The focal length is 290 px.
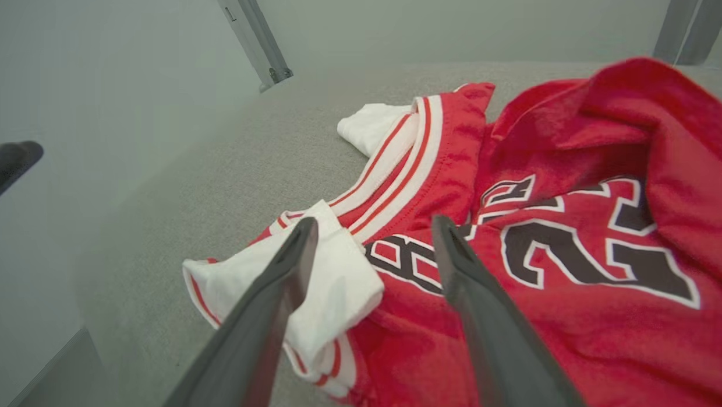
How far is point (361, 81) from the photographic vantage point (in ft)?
1.295

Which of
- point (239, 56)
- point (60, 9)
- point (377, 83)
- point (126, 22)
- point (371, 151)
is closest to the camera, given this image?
point (371, 151)

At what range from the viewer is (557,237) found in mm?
143

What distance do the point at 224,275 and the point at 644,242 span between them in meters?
0.222

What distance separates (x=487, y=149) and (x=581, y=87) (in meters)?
0.061

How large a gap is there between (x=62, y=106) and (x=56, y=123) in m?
0.035

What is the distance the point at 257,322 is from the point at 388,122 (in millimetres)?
229

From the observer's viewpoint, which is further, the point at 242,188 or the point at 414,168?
the point at 242,188

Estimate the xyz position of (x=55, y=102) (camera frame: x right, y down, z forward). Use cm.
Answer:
(-61.8, -20.4, 55.2)

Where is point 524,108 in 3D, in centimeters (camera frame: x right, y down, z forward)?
(10.5, -6.1, 18.1)

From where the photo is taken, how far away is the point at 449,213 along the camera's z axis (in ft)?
0.554

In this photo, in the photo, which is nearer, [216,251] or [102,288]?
[216,251]

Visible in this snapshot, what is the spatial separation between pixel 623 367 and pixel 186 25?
0.959 m

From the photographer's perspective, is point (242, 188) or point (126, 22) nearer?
point (242, 188)

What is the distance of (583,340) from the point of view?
0.114 metres

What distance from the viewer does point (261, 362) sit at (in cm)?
6.4

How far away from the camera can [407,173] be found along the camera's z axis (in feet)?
0.602

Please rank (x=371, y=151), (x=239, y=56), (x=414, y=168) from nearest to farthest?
(x=414, y=168)
(x=371, y=151)
(x=239, y=56)

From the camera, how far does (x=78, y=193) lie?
61.4cm

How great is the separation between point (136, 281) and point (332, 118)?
263 millimetres

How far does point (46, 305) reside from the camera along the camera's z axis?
0.614 m

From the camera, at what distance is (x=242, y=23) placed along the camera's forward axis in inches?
32.59

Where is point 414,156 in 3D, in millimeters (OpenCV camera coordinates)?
(35, -31, 187)
